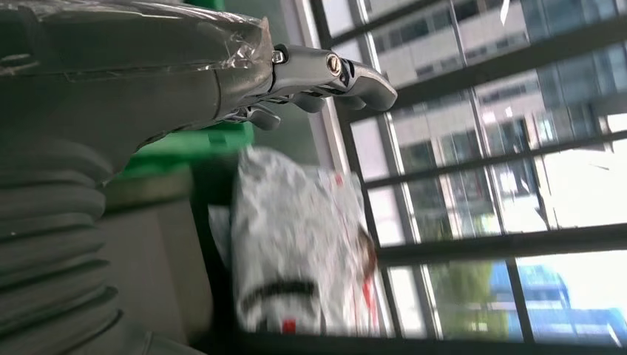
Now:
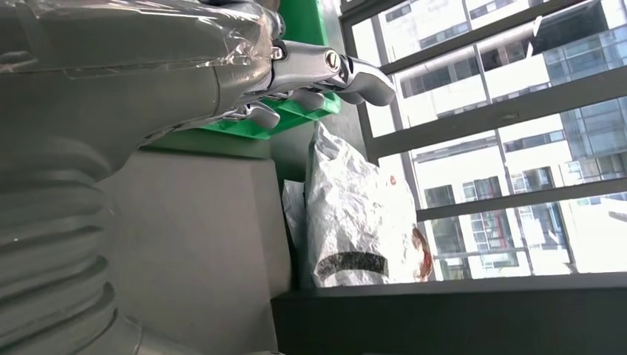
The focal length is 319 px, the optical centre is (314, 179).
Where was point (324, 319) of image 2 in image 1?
out of view
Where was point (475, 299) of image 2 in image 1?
out of view
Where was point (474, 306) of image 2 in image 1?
out of view
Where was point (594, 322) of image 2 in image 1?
out of view
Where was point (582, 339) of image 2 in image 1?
out of view
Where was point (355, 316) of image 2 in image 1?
out of view
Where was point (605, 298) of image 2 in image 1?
out of view
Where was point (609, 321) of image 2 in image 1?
out of view
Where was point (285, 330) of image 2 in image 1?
out of view
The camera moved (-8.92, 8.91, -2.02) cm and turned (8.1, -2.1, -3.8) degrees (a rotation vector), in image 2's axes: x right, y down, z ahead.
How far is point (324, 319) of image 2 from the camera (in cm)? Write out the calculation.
Match in image 1: out of view, so can't triangulate
Depth by eye ≈ 30.1 cm
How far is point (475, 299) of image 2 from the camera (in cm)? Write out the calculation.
Match in image 1: out of view, so can't triangulate
Depth by eye ≈ 23.4 cm
